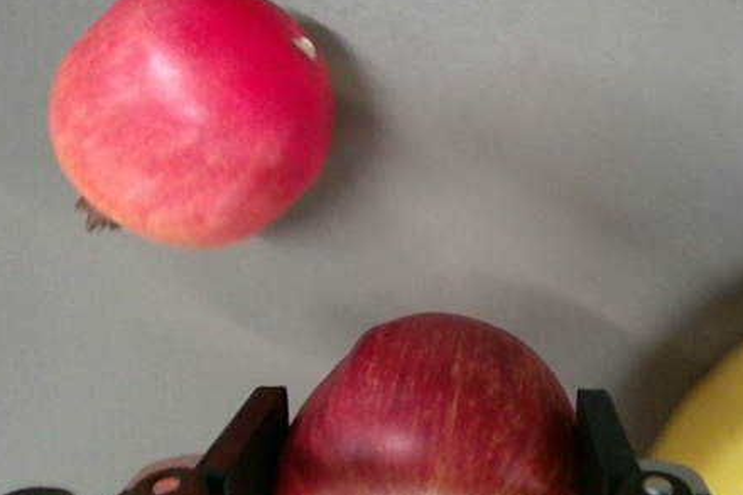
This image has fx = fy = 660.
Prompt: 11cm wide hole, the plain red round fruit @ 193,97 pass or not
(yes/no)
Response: yes

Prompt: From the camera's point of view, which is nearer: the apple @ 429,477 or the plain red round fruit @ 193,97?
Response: the apple

